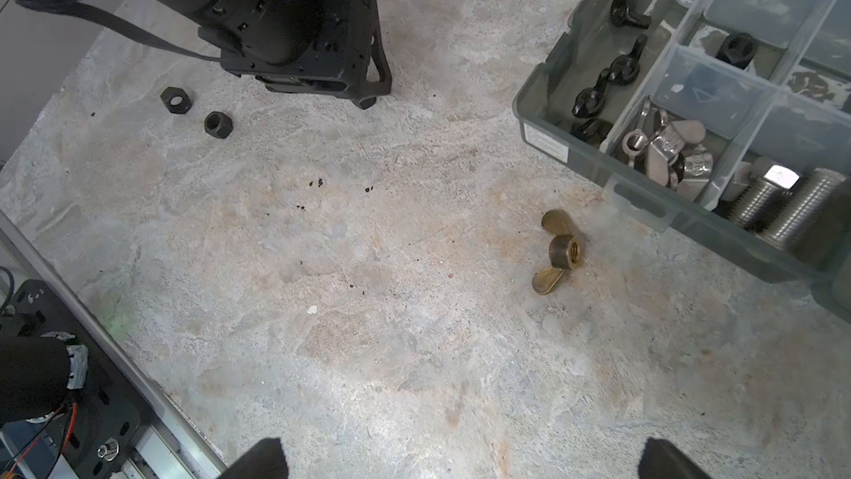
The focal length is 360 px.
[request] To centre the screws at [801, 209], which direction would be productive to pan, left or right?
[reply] right
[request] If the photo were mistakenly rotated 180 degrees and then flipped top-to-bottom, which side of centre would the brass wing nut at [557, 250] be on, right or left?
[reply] left
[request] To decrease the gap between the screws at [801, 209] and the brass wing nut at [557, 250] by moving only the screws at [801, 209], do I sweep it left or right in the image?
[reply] left
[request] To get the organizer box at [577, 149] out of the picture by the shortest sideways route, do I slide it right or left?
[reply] right
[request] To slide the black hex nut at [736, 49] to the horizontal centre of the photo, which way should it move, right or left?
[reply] left
